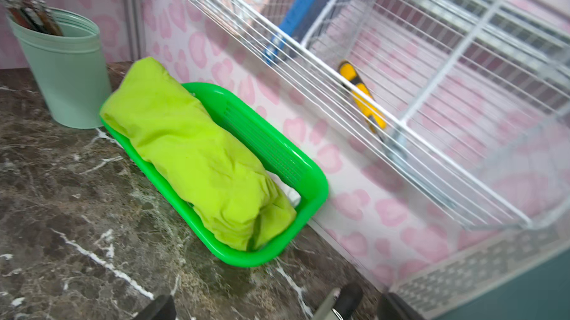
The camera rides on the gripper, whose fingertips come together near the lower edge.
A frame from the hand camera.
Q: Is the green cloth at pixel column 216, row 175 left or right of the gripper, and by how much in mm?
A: Around 75 mm left.
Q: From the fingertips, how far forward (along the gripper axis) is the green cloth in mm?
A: Close to 181 mm.
